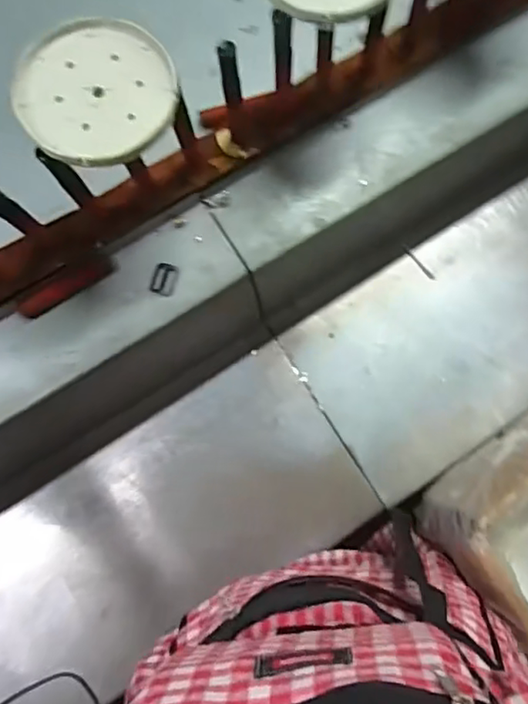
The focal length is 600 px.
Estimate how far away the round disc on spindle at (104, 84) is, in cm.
42.9
